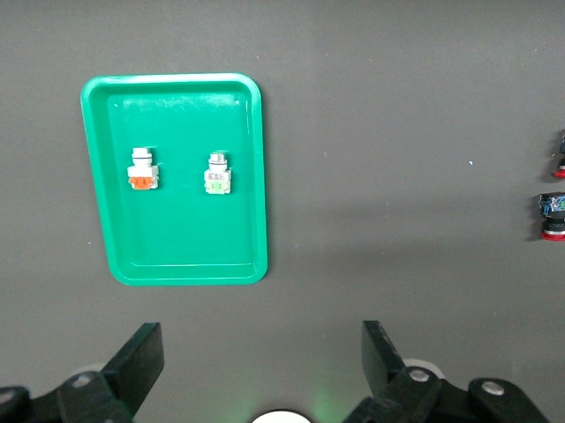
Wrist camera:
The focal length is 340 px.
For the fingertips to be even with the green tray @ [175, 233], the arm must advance 41.4 centimetres.
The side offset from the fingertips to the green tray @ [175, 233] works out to 17.6 centimetres to the left.
